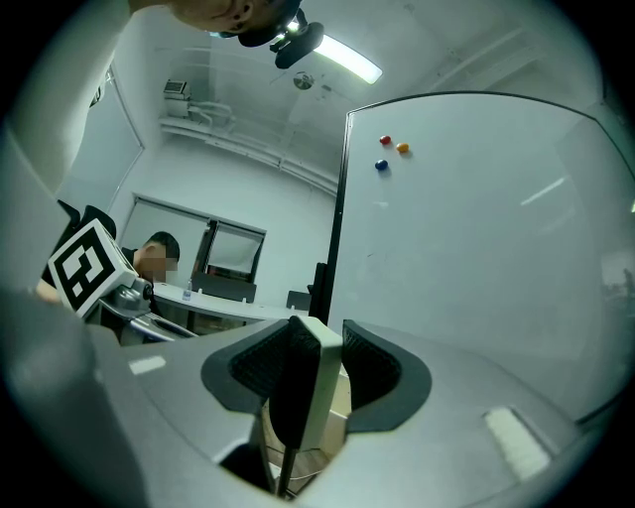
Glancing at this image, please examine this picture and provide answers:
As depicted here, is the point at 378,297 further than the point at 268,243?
No

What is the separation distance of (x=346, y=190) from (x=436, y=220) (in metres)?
0.203

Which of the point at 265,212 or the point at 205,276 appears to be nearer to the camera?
the point at 205,276

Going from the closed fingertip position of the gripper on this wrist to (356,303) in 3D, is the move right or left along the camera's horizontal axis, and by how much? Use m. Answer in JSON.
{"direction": "right", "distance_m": 0.076}

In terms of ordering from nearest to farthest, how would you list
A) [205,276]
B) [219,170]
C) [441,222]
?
[441,222] < [205,276] < [219,170]

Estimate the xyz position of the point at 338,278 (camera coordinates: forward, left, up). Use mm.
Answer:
(281, -41, -58)

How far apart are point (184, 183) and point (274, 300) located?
214.3 cm

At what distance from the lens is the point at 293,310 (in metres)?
1.898

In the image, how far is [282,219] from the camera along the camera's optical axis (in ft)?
7.231

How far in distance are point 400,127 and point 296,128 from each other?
2404 millimetres

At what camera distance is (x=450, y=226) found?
19.6 cm

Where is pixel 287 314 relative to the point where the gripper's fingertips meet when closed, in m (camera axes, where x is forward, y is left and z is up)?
(1.537, 0.343, -0.716)

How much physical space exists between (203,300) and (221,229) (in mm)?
1107

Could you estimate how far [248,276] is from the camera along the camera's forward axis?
2.134 metres

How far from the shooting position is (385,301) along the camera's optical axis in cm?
22.2

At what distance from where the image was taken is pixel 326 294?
281 mm

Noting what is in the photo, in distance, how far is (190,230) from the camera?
1695mm

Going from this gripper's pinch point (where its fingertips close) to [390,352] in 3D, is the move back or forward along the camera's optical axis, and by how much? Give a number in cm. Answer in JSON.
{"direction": "back", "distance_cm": 4.7}

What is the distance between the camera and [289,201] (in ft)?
7.473

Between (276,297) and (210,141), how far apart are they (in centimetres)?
246.5

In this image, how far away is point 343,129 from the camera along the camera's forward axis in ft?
6.476

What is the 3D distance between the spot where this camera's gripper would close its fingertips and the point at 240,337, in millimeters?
52

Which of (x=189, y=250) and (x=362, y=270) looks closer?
(x=362, y=270)

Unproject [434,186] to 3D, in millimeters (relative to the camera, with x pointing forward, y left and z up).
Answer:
(227, -220, 117)

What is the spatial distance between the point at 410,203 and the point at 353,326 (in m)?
0.250

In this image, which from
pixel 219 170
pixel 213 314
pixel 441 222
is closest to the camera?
pixel 441 222

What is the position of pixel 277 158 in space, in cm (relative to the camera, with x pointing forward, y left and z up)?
(197.8, 58.9, 133.2)
